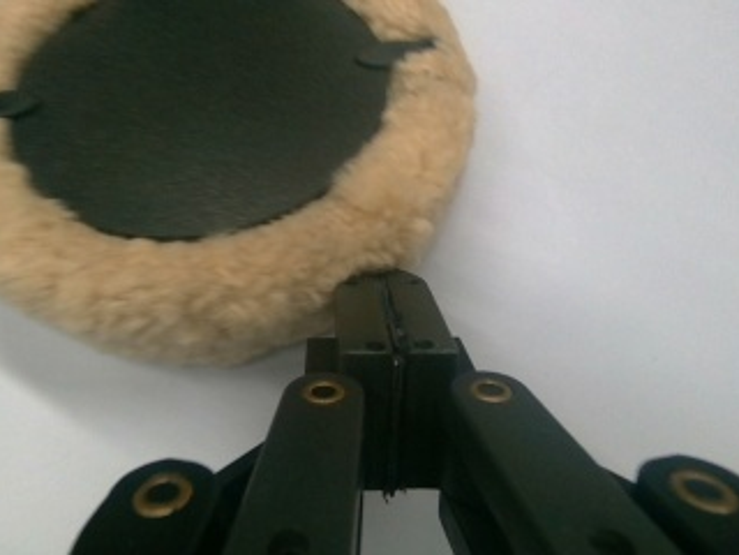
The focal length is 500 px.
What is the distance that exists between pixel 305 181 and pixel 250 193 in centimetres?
1.1

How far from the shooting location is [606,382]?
0.12m

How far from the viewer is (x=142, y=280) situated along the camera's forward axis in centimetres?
10.3

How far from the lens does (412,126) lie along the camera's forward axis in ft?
0.35

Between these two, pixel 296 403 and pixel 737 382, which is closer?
pixel 296 403

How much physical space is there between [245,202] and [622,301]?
100 mm

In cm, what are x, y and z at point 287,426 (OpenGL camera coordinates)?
(-1.0, -1.8, -6.0)

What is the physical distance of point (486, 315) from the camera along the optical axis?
0.13 m

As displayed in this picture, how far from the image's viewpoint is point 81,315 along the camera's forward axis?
0.325 feet

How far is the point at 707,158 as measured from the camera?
160 millimetres

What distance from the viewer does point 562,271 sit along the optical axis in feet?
0.45

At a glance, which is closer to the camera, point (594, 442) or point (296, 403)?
point (296, 403)

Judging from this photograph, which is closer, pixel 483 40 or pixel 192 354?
pixel 192 354

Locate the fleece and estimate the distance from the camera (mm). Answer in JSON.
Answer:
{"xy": [192, 287], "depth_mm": 104}

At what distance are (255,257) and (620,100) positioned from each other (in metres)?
0.14

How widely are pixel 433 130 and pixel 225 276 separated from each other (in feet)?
0.17

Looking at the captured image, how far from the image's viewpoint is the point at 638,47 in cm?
17.7

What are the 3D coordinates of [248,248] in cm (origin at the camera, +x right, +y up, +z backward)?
(-2.3, 0.5, -9.4)
